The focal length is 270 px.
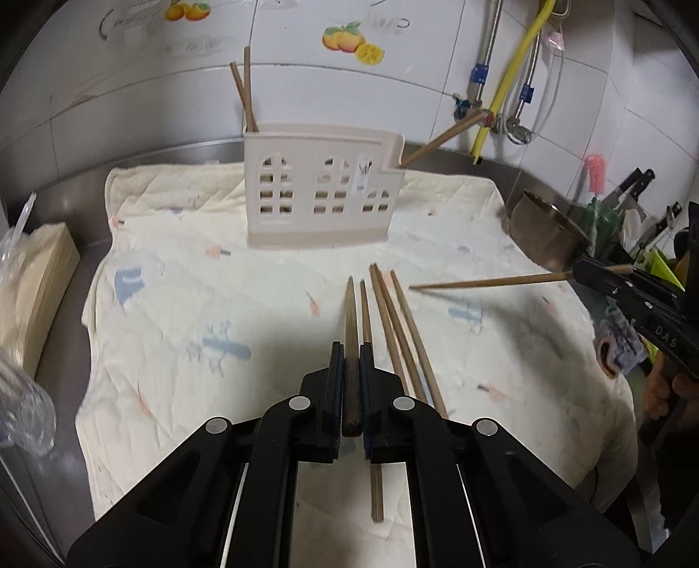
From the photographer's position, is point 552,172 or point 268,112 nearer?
point 268,112

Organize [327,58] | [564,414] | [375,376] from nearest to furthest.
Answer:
[375,376]
[564,414]
[327,58]

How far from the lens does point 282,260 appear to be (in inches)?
12.06

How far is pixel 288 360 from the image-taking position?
0.216 m

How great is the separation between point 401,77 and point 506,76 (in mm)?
232

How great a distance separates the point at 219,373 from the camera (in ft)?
0.629

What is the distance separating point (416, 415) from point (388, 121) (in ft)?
1.457

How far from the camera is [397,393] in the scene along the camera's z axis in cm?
8.6

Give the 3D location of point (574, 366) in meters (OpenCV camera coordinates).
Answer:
(0.293, 0.111, 0.251)

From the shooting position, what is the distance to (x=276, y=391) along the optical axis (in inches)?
7.60

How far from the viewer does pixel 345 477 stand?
5.99 inches

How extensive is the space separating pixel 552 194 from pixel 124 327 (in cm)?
80.5

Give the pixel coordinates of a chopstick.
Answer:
(350, 315)

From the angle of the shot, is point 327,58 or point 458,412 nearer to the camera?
point 458,412

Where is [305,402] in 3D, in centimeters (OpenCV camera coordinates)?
(-1.5, 3.8, 7.9)

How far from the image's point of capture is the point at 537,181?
0.517 metres

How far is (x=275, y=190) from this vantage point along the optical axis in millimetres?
269

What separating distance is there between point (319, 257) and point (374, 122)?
249mm
